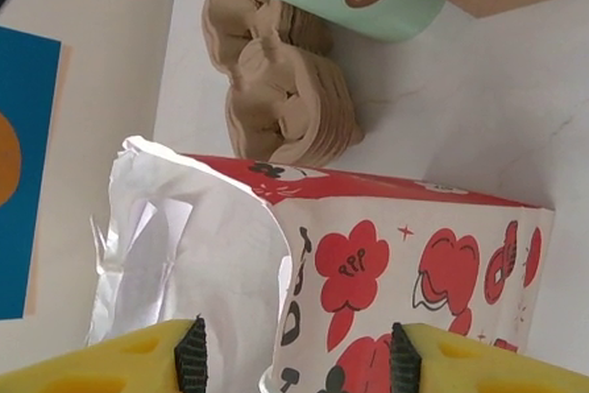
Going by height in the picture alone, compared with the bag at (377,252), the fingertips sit lower.
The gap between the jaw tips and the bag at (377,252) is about 0.132 m.
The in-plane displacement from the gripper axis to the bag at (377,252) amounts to 0.034 m right and 0.062 m down.
